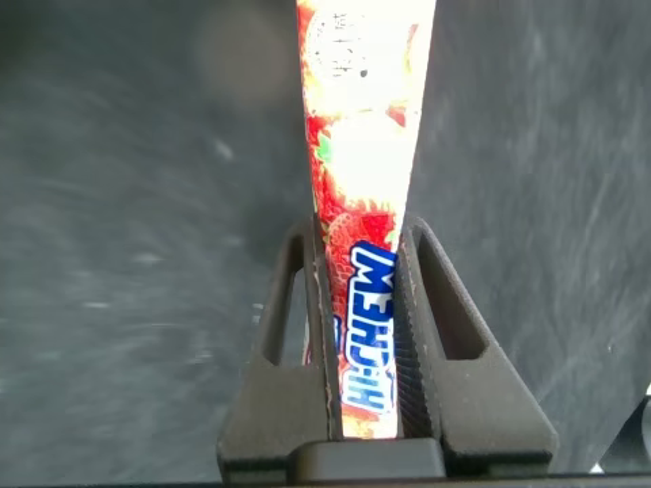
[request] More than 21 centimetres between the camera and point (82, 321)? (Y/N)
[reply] N.
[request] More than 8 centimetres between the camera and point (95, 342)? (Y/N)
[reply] Y.
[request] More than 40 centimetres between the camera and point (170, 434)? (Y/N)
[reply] N.
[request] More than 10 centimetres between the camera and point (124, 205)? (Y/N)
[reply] Y.
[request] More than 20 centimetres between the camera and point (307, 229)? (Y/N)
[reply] N.
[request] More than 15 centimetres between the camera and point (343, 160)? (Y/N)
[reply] N.
